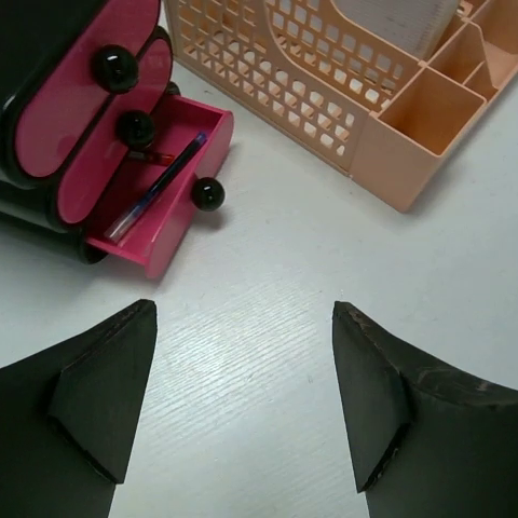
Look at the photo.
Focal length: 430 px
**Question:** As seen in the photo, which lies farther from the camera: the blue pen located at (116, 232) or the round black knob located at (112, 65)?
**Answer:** The blue pen

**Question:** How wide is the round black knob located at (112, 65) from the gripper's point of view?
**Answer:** 3.0 cm

